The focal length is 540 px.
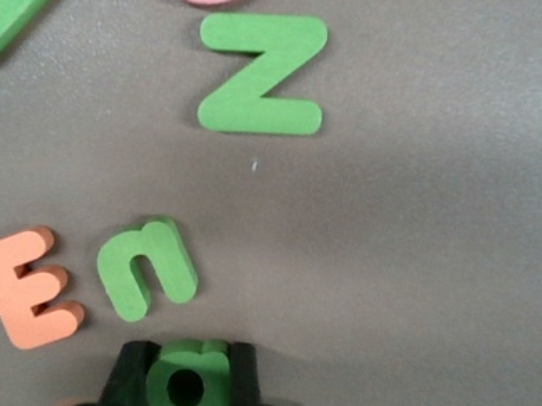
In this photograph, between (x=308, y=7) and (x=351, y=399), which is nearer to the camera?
(x=308, y=7)

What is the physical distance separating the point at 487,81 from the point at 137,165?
0.320 feet

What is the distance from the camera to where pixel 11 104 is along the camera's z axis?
0.462 feet

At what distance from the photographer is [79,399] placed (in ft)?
0.520

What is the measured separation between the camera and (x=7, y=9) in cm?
12.9

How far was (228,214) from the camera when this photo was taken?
151 millimetres

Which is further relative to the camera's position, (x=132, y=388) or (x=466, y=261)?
(x=466, y=261)

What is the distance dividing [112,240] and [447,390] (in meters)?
0.108

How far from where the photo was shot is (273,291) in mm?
156

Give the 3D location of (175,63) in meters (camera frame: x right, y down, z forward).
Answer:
(-0.026, -0.038, 0.142)

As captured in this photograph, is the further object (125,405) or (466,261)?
(466,261)

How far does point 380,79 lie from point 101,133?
0.077 m

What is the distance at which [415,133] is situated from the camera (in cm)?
15.1

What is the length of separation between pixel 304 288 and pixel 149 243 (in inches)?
1.84

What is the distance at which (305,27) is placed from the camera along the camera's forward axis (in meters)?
0.136

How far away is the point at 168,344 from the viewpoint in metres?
0.156

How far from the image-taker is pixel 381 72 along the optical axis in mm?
147

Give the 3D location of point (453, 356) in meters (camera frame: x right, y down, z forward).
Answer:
(0.053, 0.045, 0.164)

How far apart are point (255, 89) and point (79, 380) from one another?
0.100m

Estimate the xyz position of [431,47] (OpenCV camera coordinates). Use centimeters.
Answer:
(4.3, -4.1, 14.7)

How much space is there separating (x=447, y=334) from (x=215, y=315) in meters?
0.068
